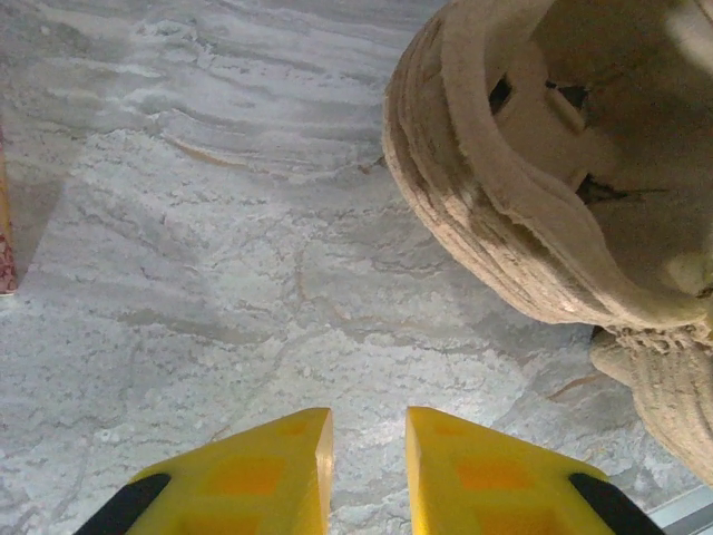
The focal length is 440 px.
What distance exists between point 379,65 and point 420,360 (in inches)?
4.49

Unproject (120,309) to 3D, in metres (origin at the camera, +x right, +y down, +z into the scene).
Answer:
(-0.076, 0.013, 0.137)

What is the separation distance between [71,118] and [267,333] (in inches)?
3.63

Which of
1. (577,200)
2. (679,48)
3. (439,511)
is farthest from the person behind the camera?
(679,48)

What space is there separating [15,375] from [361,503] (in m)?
0.118

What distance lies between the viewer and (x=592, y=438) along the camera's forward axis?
7.32 inches

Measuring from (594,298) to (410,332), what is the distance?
2.87 inches

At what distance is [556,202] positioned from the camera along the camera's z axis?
0.097m

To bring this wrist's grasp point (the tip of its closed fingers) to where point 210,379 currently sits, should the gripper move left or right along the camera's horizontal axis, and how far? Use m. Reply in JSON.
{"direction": "left", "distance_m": 0.051}

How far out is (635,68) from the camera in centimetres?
14.0

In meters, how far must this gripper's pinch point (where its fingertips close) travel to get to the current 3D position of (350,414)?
0.066

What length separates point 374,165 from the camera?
6.48 inches

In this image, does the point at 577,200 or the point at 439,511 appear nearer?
the point at 439,511

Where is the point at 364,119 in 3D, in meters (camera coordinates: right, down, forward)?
(0.001, -0.056, 0.165)

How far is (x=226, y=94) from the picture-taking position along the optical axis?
0.492ft

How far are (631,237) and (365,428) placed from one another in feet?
0.358

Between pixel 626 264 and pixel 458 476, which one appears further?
pixel 626 264

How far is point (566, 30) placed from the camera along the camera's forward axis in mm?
142

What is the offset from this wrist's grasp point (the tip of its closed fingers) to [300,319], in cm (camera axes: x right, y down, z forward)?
(-2.3, -1.7, 6.0)

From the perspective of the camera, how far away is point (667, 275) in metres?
0.128

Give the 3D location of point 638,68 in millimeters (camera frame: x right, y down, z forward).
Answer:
(89, -64, 139)

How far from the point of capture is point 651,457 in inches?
7.68

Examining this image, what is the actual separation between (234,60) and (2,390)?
0.415 feet

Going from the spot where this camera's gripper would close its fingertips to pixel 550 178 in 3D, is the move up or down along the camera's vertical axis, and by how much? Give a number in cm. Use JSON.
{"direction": "up", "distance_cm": 5.5}

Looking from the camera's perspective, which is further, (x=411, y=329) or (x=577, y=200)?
(x=411, y=329)

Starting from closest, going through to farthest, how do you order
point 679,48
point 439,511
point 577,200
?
point 439,511
point 577,200
point 679,48

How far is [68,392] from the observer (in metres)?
0.131
